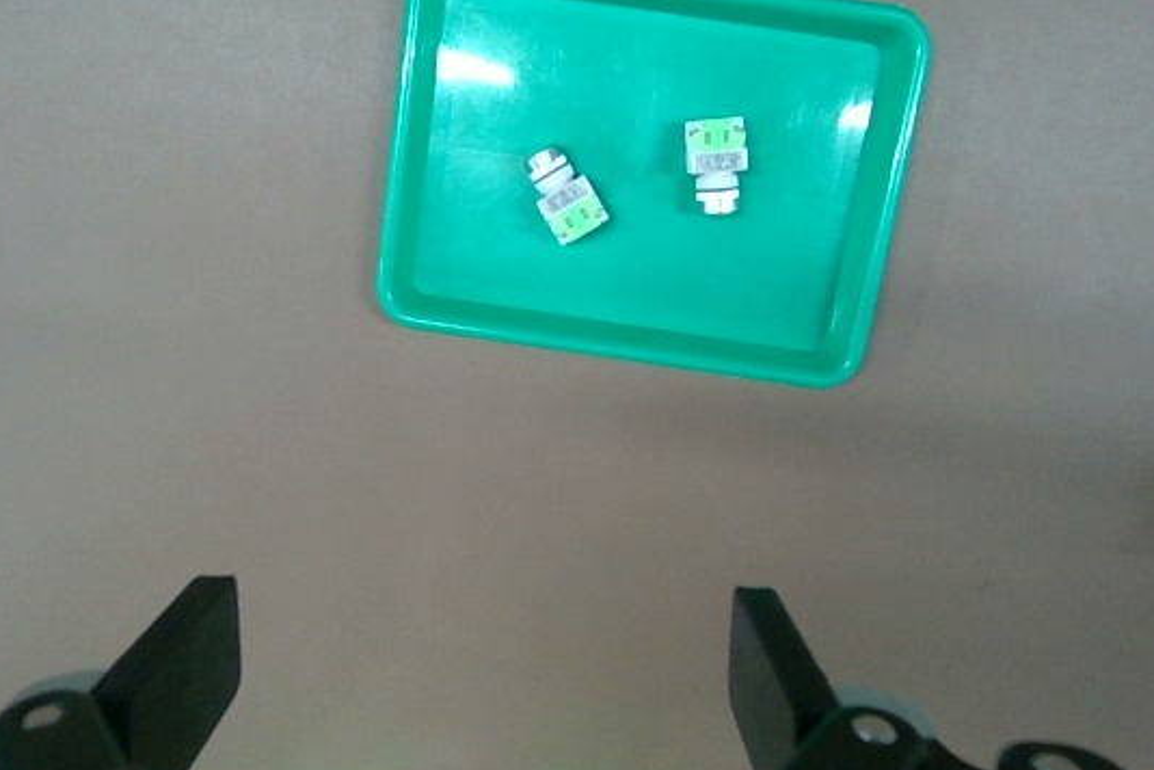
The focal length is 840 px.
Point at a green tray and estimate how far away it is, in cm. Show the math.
Location: (534, 50)
Edges: (393, 129), (895, 203)
Apparent span = sqrt((895 - 393)^2 + (203 - 129)^2) = 507 px
True span: about 33.4 cm
Distance = focal length * true span / apparent span = 840 * 33.4 / 507 = 55.3 cm
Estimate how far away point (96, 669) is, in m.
0.668
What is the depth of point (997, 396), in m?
0.598
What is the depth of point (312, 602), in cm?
64.9
